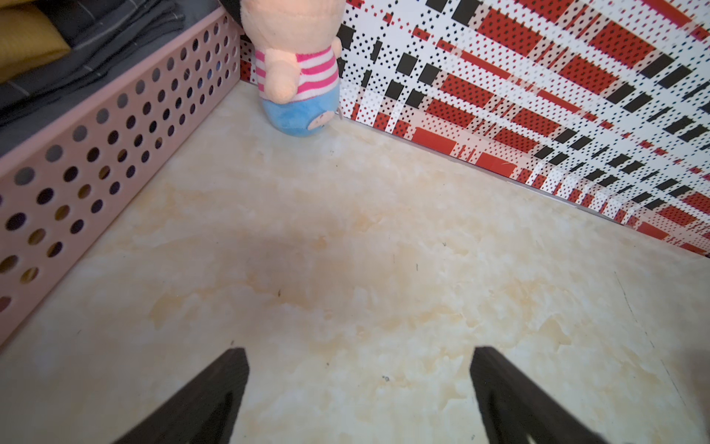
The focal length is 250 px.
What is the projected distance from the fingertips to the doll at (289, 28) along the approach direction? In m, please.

The doll at (289, 28): 0.159 metres.

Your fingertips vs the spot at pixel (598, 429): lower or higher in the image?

In the image, the fingertips appear higher than the spot at pixel (598, 429).

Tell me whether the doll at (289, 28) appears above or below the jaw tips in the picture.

In the picture, the doll at (289, 28) is above the jaw tips.

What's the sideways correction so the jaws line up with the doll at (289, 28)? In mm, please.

Something like 49 millimetres left.

